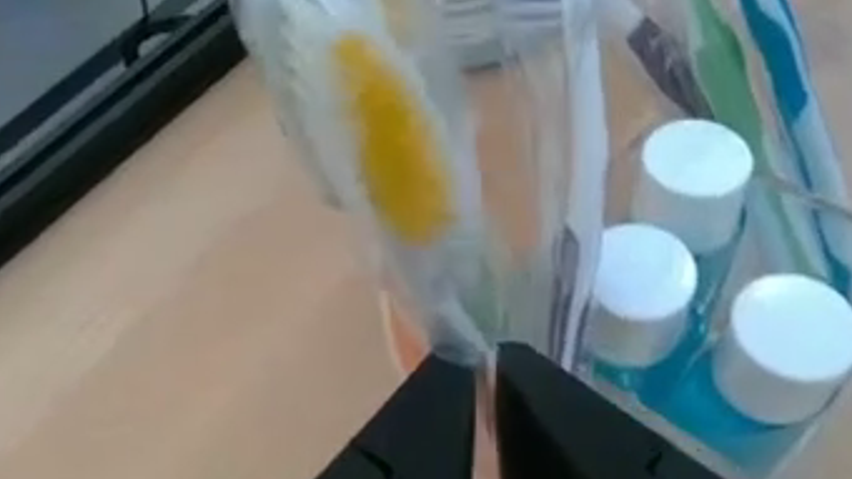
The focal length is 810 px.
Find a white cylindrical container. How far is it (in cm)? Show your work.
Pixel: (788, 354)
Edge pixels: (766, 421), (814, 279)
Size in pixels = √((814 − 766)² + (421 − 279)²) = 150 px
Real size ≈ 2.8 cm
Distance from the camera = focal length × real size ÷ size in pixels = 810 × 2.8 ÷ 150 = 15.1 cm
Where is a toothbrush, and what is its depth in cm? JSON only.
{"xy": [823, 171], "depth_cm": 20.8}
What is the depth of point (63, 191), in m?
0.31
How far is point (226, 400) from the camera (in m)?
0.26
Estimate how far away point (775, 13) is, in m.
0.17
